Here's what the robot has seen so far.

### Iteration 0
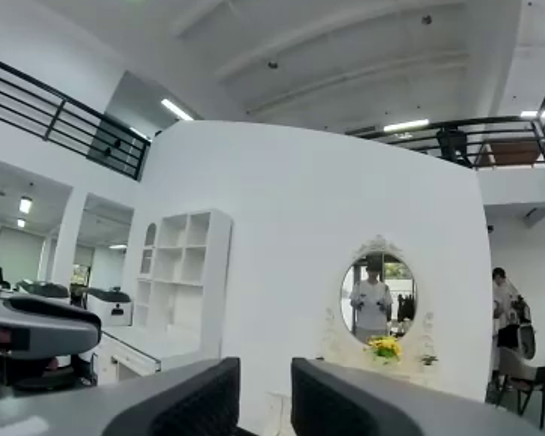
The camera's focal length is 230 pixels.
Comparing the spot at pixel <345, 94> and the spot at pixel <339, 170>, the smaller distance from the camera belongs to the spot at pixel <339, 170>.

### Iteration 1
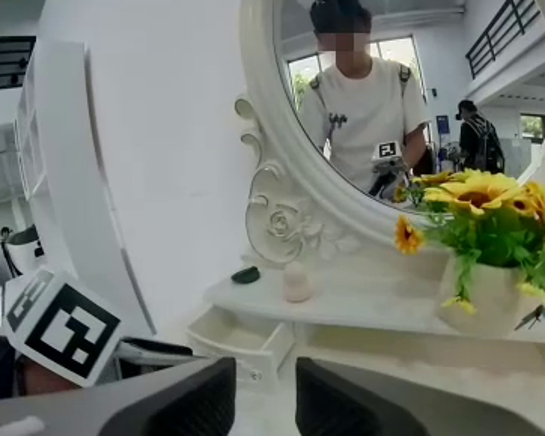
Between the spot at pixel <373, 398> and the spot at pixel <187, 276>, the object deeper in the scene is the spot at pixel <187, 276>.
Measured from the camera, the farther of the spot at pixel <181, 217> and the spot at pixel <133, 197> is the spot at pixel <133, 197>.
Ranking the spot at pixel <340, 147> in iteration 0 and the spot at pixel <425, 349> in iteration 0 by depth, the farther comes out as the spot at pixel <340, 147> in iteration 0.
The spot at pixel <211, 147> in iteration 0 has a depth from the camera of 262 centimetres.
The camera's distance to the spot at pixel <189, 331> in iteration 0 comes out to 190 centimetres.
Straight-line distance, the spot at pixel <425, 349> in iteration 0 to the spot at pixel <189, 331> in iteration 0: 191 centimetres.
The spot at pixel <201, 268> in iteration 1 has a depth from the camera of 71 centimetres.
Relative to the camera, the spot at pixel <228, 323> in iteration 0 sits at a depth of 174 centimetres.
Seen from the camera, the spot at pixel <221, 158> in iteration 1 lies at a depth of 54 centimetres.
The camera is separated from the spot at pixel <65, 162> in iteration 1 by 78 centimetres.
